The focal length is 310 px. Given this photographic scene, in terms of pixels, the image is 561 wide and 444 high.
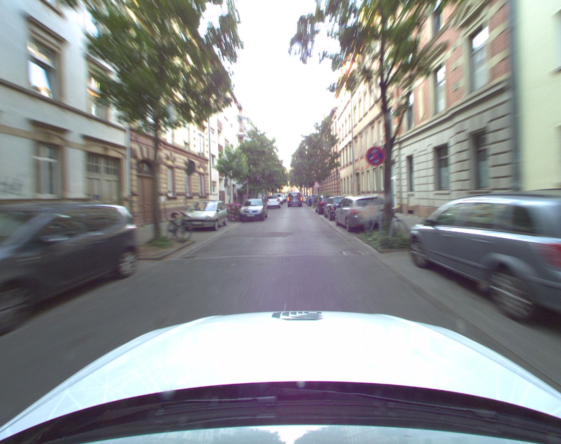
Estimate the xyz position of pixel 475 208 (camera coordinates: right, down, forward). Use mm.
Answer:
(2882, -202, 4392)

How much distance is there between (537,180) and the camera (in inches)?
318

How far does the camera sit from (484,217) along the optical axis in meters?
4.17

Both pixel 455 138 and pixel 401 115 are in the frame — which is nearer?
pixel 401 115

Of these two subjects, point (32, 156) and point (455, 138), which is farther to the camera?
point (455, 138)

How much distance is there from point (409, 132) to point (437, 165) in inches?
130

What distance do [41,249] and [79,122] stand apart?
963 centimetres

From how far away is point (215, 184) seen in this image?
33.0m

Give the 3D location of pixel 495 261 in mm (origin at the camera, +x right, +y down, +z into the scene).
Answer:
(2843, 507, 3982)

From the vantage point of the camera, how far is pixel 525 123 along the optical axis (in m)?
8.28

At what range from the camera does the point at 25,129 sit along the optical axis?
9632mm

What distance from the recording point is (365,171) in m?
27.5

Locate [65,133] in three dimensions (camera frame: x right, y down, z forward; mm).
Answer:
(-7797, -3199, 11236)

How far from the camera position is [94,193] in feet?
43.8

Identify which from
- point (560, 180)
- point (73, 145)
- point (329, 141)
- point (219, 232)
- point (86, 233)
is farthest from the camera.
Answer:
point (329, 141)

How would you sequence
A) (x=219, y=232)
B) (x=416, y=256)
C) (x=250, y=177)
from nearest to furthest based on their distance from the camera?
(x=416, y=256) → (x=219, y=232) → (x=250, y=177)

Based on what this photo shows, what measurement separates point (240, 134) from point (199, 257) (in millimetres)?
40074

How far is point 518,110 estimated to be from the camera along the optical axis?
8.43 meters

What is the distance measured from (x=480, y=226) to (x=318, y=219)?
15.3 meters

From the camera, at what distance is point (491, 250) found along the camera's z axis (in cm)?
384

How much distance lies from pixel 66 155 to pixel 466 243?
12907mm

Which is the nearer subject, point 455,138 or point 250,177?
point 455,138

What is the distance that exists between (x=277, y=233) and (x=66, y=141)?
8579 millimetres
